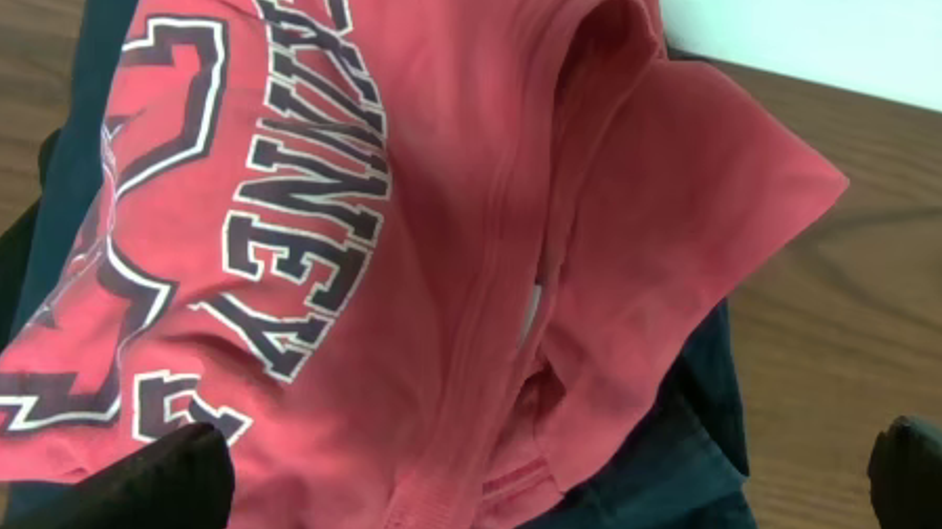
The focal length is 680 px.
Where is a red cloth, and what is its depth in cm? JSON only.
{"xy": [420, 158], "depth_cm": 22.6}
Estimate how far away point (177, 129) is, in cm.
21.0
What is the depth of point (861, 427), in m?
0.340
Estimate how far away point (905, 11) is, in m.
0.348
